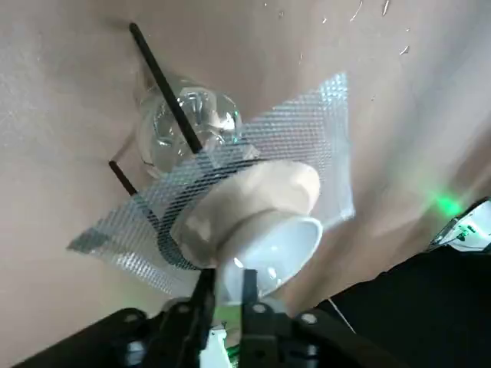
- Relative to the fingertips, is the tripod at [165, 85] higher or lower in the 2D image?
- The tripod at [165, 85] is higher in the 2D image.
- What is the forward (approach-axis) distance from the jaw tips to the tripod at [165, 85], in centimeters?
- 1.8 cm forward.
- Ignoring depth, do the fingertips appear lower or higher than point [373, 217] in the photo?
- In the photo, the fingertips appear lower than point [373, 217].
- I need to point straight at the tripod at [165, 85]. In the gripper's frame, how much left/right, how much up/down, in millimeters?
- It's 36 mm to the left and 105 mm up.
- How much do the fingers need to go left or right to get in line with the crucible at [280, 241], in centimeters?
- My estimate is 2.5 cm to the right.
